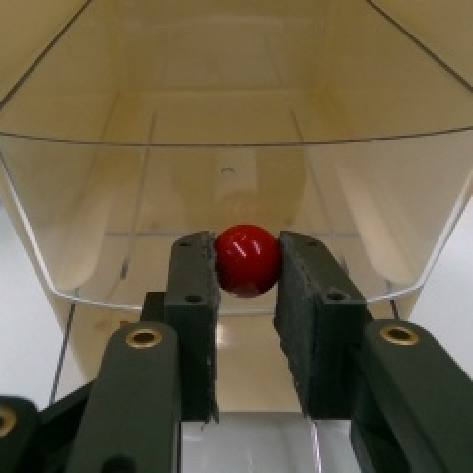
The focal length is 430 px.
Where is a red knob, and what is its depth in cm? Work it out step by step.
Position in the image: (247, 261)
Edge pixels: (248, 225), (248, 296)
Apparent size = 296 − 225 = 71 px
Actual size ≈ 1.8 cm
Depth = focal length × actual size / apparent size = 430 × 1.8 / 71 = 10.9 cm
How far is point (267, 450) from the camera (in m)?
0.20
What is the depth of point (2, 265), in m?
0.30
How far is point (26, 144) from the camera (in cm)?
11.8
